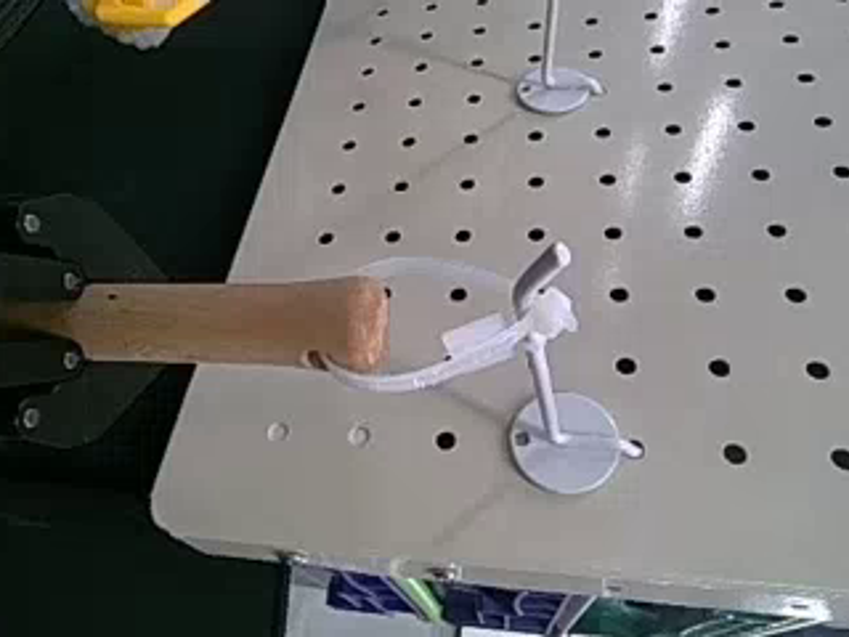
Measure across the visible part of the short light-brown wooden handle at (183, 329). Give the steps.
True size ≈ 1.5 cm
Opposite edges: (183, 285), (183, 362)
Apparent size = 362 - 285 = 77 px
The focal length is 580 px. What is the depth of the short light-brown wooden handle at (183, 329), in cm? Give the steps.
Depth = focal length * true size / apparent size = 580 * 1.5 / 77 = 11.3 cm
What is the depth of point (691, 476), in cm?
16.8
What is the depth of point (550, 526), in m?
0.167
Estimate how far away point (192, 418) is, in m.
0.205
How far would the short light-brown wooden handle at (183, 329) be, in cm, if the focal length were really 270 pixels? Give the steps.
Depth = focal length * true size / apparent size = 270 * 1.5 / 77 = 5.3 cm
